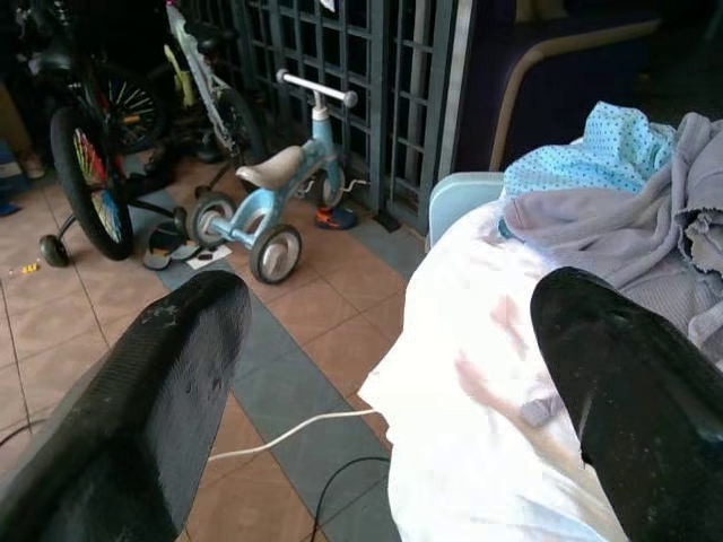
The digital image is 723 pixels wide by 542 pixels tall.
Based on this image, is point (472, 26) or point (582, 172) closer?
point (582, 172)

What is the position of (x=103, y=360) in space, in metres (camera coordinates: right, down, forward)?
(-0.037, 0.013, 0.065)

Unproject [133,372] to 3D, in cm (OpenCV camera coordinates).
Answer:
(-3.1, 1.4, 6.1)

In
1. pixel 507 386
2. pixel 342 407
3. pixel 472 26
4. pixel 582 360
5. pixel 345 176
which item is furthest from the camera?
pixel 345 176

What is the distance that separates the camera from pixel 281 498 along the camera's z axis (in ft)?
2.898

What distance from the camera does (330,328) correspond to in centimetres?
119.4

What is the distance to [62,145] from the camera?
113.5 centimetres

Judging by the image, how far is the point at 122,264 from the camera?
1.385m

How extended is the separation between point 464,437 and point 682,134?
0.288 m

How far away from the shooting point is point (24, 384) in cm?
106.7

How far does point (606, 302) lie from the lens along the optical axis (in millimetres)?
81

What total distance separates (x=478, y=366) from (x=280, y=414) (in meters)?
0.808

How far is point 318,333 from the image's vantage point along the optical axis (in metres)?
1.181

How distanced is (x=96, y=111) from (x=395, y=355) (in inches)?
56.67

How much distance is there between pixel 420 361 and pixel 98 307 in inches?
47.65

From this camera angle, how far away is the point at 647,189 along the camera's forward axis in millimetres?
331

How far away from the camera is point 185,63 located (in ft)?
6.072

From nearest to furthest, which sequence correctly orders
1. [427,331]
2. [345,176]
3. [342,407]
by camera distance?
[427,331], [342,407], [345,176]

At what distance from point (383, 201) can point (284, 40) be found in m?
0.706

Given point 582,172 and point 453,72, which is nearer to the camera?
point 582,172

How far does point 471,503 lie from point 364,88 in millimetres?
1378

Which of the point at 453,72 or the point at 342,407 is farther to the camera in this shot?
the point at 453,72

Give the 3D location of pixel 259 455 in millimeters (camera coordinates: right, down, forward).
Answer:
(-223, 380, 943)
